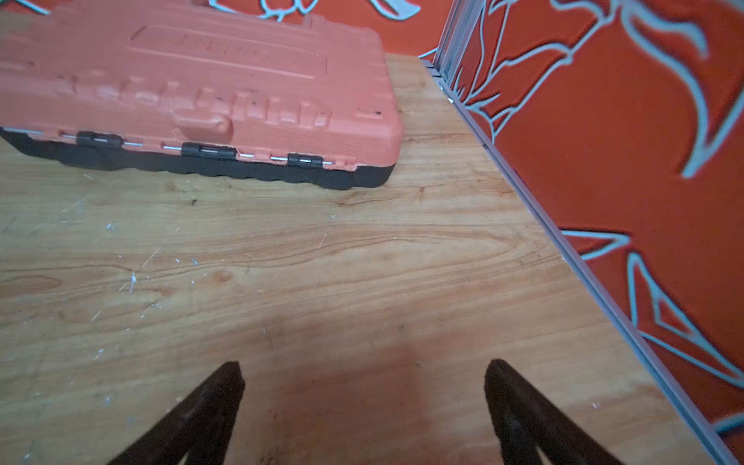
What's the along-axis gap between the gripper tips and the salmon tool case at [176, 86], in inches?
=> 5.0 in
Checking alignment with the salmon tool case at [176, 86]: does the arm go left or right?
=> left
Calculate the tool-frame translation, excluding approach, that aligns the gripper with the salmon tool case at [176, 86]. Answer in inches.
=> left 4.9 in; up 3.5 in
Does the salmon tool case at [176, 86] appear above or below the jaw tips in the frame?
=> above
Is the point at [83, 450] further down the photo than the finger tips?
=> yes
